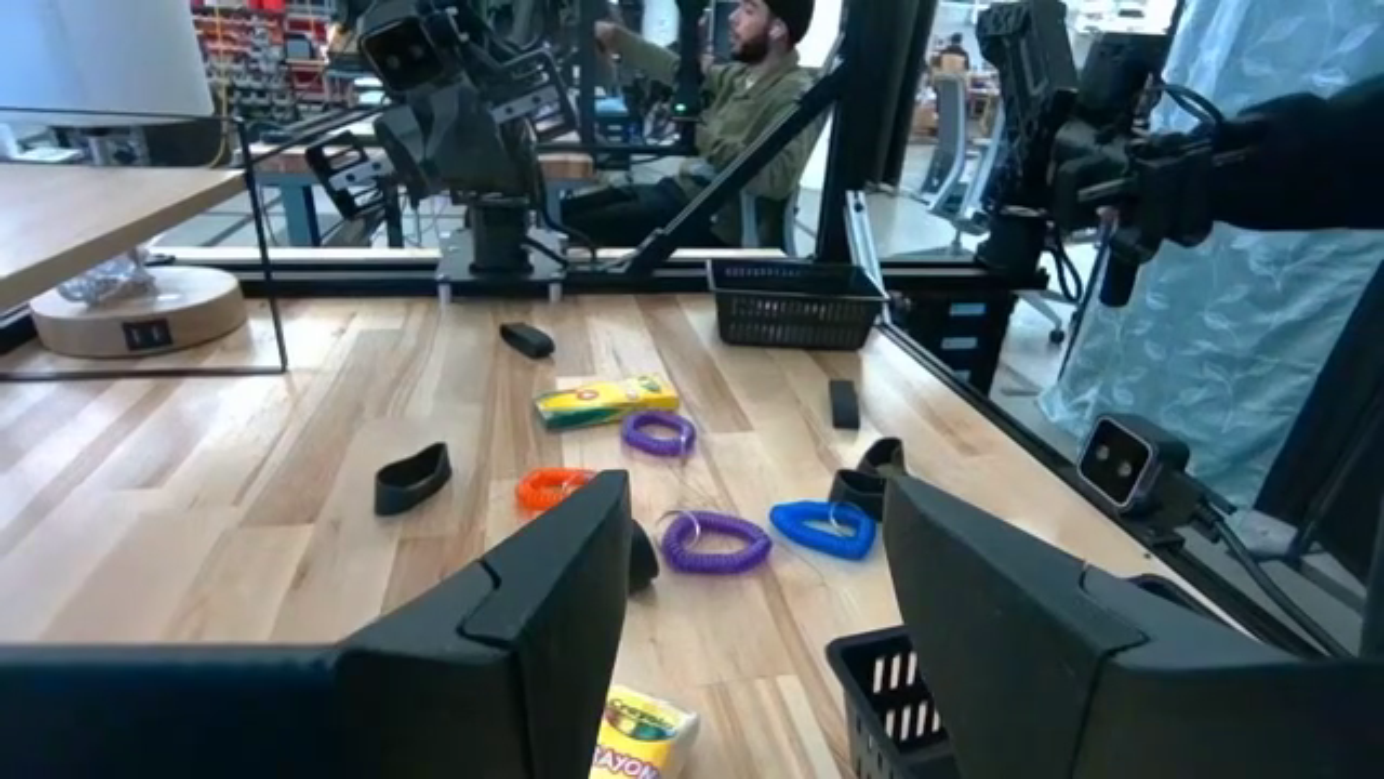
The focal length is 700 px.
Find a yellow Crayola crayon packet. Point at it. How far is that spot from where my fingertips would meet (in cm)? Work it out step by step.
Where the fingertips would meet: at (761, 519), depth ≈ 11.0 cm
Yellow Crayola crayon packet: at (597, 403), depth ≈ 48.6 cm
Forward = object depth - fingertip depth = 48.6 - 11.0 = 37.6 cm
Right of the fingertips ≈ -7.8 cm
Down from the fingertips ≈ -1.4 cm
Distance = √(forward² + right² + down²) = √(37.6² + (-7.8)² + (-1.4)²) = 38.4 cm
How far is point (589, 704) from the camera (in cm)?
7.9
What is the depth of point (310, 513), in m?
0.377
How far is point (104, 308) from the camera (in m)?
0.538
